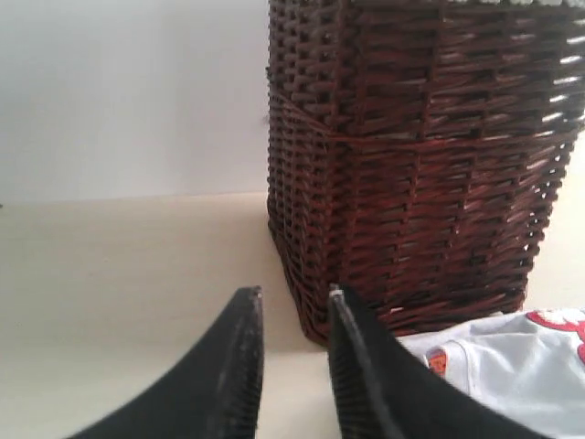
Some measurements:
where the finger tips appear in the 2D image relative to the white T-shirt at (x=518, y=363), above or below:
Above.
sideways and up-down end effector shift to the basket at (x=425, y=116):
0.094 m to the right / 0.014 m up.
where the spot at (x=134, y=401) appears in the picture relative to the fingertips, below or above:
Below.
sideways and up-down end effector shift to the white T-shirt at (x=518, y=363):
0.183 m to the right / 0.182 m down.
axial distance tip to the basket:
0.220 m.
